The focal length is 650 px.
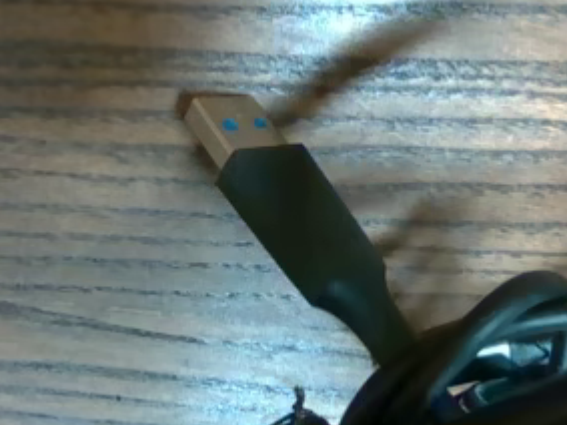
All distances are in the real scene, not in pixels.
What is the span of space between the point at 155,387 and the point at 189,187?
42 mm

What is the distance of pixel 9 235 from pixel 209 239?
33 millimetres

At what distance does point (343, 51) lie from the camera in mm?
110

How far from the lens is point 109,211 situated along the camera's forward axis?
0.117 metres

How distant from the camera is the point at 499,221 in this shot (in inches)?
4.89

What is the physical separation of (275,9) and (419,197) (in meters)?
0.043

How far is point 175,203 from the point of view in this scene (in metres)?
0.118

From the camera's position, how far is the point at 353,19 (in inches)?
4.24

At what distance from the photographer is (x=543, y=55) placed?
0.369 feet

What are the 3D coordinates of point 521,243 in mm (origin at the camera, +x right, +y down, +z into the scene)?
(48, 6, 127)

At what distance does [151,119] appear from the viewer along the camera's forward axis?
0.367ft

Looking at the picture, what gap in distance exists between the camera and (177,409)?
0.134m

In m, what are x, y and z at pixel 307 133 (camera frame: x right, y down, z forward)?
(0.005, -0.014, 0.114)

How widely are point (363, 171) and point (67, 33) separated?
5.3cm

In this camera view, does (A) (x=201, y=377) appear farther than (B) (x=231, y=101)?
Yes

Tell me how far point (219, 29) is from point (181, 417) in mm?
77

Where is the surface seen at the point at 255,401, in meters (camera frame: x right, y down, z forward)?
(-0.005, 0.039, 0.135)

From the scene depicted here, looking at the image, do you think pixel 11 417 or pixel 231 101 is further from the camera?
pixel 11 417

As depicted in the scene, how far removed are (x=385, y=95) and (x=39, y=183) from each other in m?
0.060

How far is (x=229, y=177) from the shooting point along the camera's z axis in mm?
111
